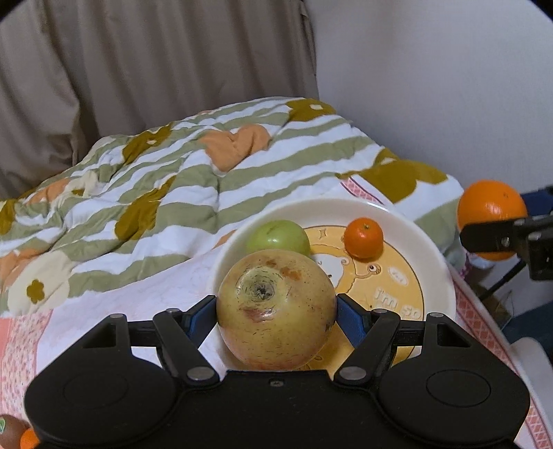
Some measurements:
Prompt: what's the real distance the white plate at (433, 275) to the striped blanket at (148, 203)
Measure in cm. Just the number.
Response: 61.7

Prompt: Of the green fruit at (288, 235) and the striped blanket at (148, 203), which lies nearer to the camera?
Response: green fruit

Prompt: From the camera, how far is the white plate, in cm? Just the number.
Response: 19.5

